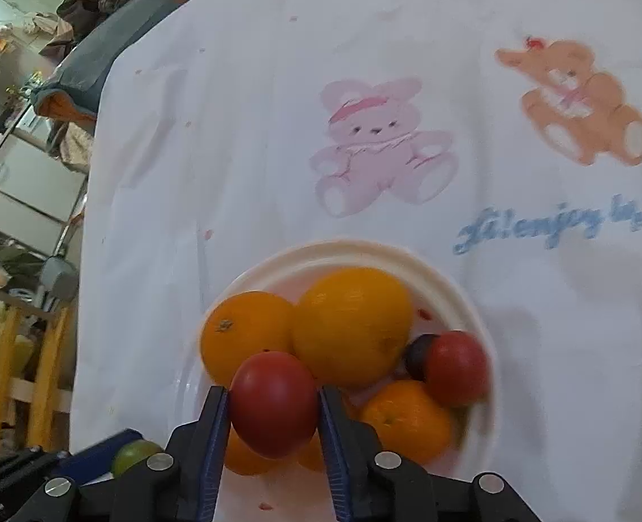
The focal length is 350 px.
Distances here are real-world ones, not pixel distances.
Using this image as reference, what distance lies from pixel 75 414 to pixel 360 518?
323 millimetres

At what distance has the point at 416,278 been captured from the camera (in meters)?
0.180

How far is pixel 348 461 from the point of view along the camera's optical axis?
74 millimetres

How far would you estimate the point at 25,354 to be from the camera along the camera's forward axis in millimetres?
1244

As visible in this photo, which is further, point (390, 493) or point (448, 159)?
point (448, 159)

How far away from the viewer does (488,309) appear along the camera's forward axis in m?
0.162

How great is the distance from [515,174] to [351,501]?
0.193 meters

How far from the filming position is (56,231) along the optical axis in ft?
6.355

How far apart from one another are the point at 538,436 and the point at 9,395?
1.734 m

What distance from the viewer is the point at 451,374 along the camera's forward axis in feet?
0.436

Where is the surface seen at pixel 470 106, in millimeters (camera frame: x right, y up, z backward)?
(111, 114, -220)

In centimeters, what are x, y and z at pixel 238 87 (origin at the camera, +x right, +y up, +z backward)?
(-9.0, 20.8, -36.9)

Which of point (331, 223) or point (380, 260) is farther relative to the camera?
point (331, 223)

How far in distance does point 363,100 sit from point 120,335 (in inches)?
11.68

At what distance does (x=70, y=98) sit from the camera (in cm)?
35.1

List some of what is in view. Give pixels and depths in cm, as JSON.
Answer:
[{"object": "oranges", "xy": [351, 324], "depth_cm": 15.2}, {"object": "red fruit", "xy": [274, 404], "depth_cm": 9.9}]

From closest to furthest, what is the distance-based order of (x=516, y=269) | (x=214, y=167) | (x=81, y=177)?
(x=516, y=269)
(x=214, y=167)
(x=81, y=177)

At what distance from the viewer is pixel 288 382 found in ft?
0.342
